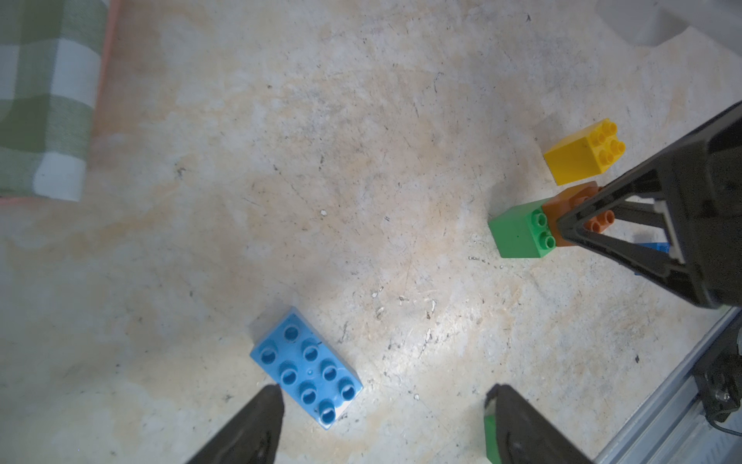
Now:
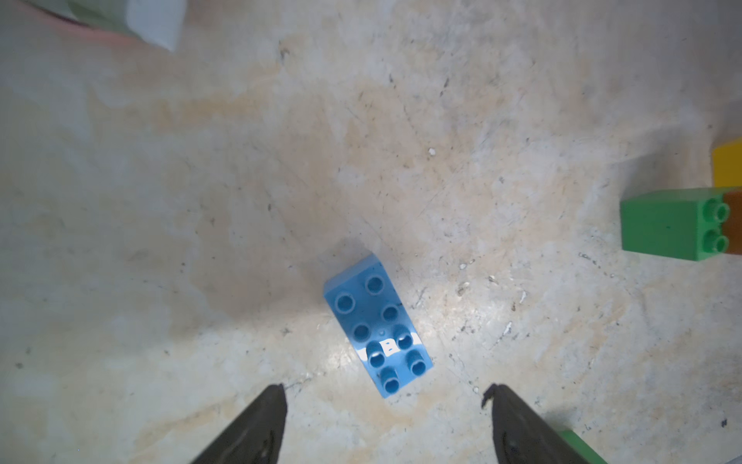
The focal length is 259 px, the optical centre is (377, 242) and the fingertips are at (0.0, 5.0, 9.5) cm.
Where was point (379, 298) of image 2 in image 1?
[298, 343]
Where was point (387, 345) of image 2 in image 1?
[318, 382]
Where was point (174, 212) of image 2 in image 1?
[103, 322]
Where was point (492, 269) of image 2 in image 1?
[400, 290]
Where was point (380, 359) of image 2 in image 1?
[312, 395]
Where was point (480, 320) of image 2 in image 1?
[402, 335]
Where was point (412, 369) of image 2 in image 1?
[343, 396]
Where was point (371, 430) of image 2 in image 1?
out of view
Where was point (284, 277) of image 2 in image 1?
[216, 350]
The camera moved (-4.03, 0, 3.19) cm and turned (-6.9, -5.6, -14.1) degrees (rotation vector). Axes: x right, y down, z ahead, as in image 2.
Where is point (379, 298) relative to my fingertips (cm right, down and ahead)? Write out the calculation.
In image 1: (298, 343)
Lens distortion: small
With the camera's turn undone = (298, 343) rotated by (6.9, 5.6, 14.1) degrees = (310, 289)
Parallax in x = 310 - 379 = -69 px
Pixels from centre = 310 - 377 = -67 px
Depth = (focal length · move right - pixels from centre · move ahead) / parallax = (259 · (-4.03) - (-67) · 3.19) / (-69) = (-1043.77 - (-213.73)) / (-69) = -830.04 / (-69) = 12.0 cm
Right of the camera ≈ 0.1 cm
Down from the camera ≈ 2.4 cm
From the fingertips = (right, down, depth) - fingertips = (0.1, 2.4, 12.0) - (0.0, 5.0, 9.5) = (0.1, -2.6, 2.5) cm
Would closing now pinch that exact spot? no
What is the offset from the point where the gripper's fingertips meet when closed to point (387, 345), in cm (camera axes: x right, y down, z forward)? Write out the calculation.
In image 1: (318, 382)
Lens distortion: small
With the camera's turn undone = (318, 382) rotated by (6.9, 5.6, 14.1) degrees = (320, 328)
Parallax in x = 320 - 387 = -67 px
Pixels from centre = 320 - 377 = -57 px
Depth = (focal length · move right - pixels from centre · move ahead) / parallax = (259 · (-4.03) - (-57) · 3.19) / (-67) = (-1043.77 - (-181.83)) / (-67) = -861.94 / (-67) = 12.9 cm
Right of the camera ≈ 0.5 cm
Down from the camera ≈ 4.8 cm
From the fingertips = (right, down, depth) - fingertips = (0.5, 4.8, 12.9) - (0.0, 5.0, 9.5) = (0.5, -0.2, 3.4) cm
Would closing now pinch that exact spot? no
